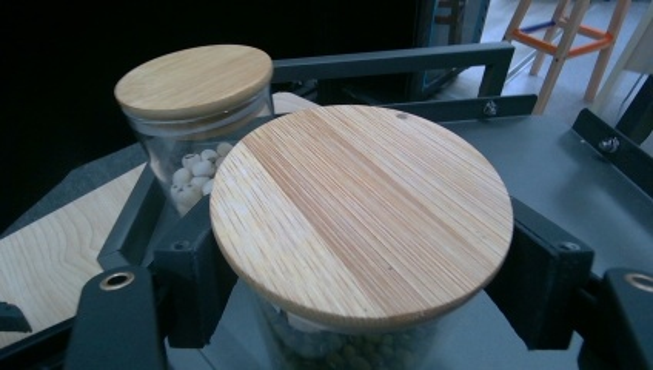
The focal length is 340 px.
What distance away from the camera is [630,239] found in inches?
6.50

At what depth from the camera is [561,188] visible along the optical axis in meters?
0.193

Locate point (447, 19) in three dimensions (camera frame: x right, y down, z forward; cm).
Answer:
(55.6, -75.9, 152.6)

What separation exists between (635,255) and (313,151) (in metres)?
0.175

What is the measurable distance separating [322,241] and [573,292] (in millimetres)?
52

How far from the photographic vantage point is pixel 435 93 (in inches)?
69.21

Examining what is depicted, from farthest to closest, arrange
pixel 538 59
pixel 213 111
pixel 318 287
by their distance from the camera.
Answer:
1. pixel 538 59
2. pixel 213 111
3. pixel 318 287

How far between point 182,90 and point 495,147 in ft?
0.641

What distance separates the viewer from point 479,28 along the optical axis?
1601 mm

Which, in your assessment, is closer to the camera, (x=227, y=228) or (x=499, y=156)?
(x=227, y=228)

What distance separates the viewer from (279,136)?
0.082 meters

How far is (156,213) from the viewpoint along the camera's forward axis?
7.34 inches

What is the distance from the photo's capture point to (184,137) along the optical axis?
0.126 meters

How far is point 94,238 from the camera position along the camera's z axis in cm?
36.2

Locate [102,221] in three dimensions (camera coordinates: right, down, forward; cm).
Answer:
(-25.4, 4.1, 37.8)

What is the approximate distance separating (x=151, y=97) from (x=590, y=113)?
0.251m

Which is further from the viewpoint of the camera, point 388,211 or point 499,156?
point 499,156

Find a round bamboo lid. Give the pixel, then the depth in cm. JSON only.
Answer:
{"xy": [361, 211], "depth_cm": 6.5}
